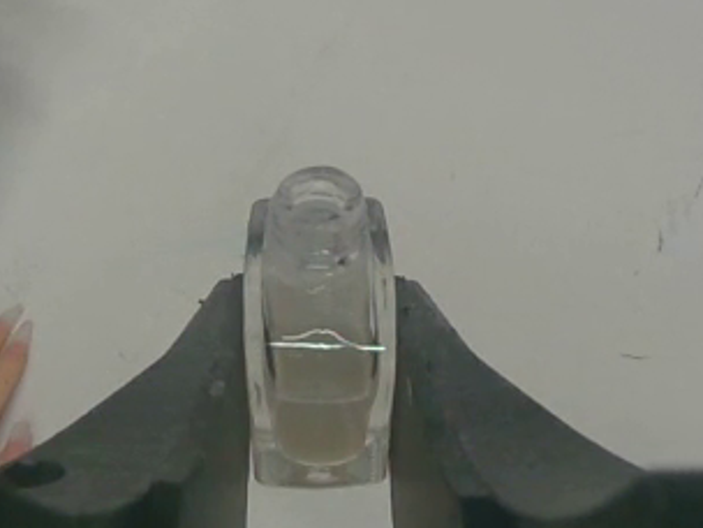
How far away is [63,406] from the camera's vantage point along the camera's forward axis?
17.38 inches

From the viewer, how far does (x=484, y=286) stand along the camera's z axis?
47.9 centimetres

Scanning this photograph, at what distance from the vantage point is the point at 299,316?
0.388 feet

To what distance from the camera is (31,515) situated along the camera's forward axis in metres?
0.042

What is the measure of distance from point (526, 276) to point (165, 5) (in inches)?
10.63

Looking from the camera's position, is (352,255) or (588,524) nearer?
(588,524)

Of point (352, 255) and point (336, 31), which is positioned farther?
point (336, 31)

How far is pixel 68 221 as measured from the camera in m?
0.481

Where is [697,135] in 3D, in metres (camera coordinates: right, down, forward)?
(0.200, -0.075, 0.521)

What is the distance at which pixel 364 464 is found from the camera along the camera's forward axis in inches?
5.05

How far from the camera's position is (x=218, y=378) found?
0.102 metres

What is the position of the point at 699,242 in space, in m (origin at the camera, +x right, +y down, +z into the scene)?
(0.189, -0.012, 0.495)

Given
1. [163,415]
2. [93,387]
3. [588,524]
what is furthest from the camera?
[93,387]

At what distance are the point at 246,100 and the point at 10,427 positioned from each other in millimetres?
217

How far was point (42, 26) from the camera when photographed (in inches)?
20.84

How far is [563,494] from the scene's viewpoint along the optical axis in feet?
0.229

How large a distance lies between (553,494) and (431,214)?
0.427 meters

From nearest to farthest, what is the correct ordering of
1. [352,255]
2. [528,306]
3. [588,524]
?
[588,524] < [352,255] < [528,306]

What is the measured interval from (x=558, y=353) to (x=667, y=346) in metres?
0.057

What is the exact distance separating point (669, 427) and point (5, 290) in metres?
0.342

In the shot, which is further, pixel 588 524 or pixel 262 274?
pixel 262 274

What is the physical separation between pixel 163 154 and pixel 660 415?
0.295 meters

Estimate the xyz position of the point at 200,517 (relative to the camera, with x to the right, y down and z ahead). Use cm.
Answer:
(-1.4, 2.3, 8.4)
